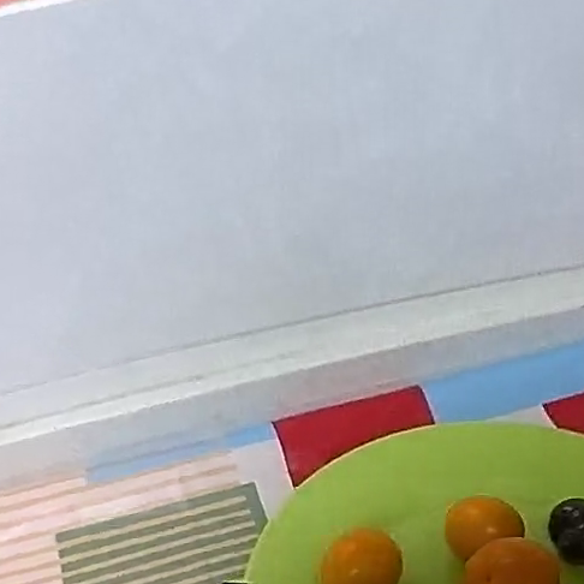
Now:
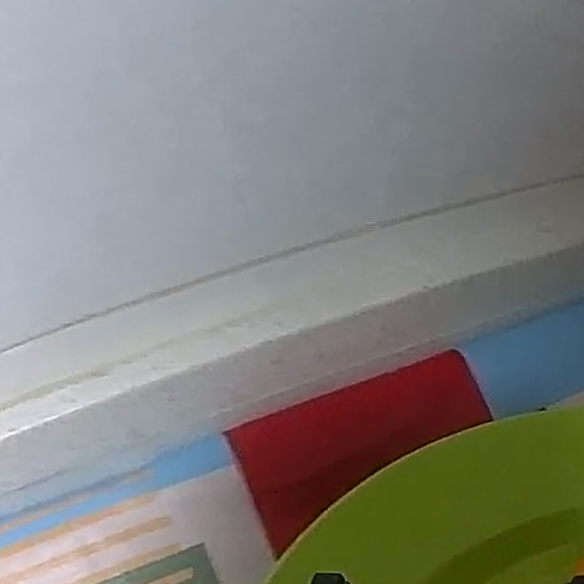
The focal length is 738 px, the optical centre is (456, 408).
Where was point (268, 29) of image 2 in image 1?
[316, 187]
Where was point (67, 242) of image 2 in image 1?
[192, 298]
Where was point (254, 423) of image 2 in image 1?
[290, 418]
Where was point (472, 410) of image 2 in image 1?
[423, 419]
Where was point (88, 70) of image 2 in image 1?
[215, 203]
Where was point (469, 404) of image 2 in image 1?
[422, 416]
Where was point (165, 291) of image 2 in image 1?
[244, 333]
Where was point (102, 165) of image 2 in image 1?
[217, 256]
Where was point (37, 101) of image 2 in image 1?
[185, 217]
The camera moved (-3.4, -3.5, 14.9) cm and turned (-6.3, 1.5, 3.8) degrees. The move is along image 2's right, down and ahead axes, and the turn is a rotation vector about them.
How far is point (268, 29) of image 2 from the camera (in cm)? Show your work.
Match in image 1: (316, 187)
Lens distortion: too large to triangulate
Depth by eye: about 17.7 cm
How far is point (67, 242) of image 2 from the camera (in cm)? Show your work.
Match in image 1: (192, 298)
Lens distortion: too large to triangulate
Depth by eye: about 18.4 cm
